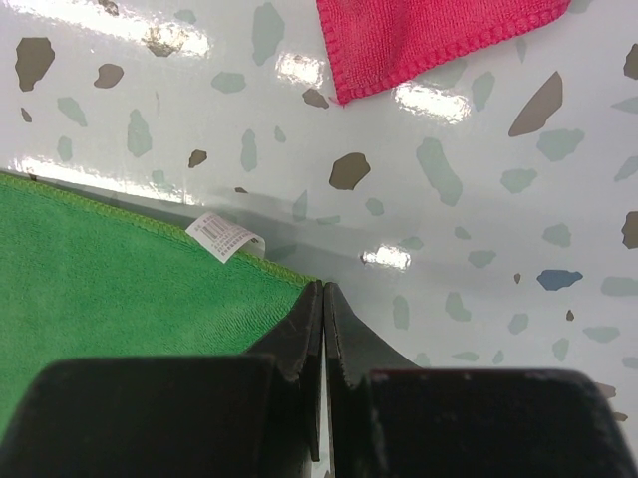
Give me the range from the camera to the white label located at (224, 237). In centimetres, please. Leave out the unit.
16.5
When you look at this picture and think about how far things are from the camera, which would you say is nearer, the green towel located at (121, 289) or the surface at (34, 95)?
surface at (34, 95)
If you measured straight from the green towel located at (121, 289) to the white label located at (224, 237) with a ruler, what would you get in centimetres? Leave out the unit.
7.5
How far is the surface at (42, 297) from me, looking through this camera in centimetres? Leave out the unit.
20.2
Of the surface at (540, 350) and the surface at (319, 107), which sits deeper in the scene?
surface at (540, 350)
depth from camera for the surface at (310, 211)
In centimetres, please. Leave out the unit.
17.8
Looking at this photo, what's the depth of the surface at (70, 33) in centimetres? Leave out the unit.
15.7
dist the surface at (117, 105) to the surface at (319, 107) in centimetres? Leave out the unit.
8.7
